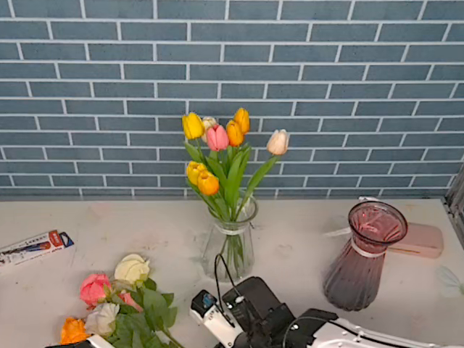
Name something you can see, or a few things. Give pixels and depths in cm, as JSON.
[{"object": "cream rose", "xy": [130, 266], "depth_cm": 106.0}, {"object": "pink rose", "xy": [92, 289], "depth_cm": 100.1}, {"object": "pale pink tulip", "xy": [278, 145], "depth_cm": 93.5}]
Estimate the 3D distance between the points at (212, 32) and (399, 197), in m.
0.612
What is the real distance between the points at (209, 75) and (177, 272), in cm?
40.2
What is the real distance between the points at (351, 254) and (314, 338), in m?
0.354
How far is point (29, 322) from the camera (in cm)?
102.1
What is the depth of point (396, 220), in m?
0.926
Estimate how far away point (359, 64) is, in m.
1.010
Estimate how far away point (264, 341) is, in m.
0.736
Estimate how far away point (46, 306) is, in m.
1.052
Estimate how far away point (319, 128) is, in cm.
112.1
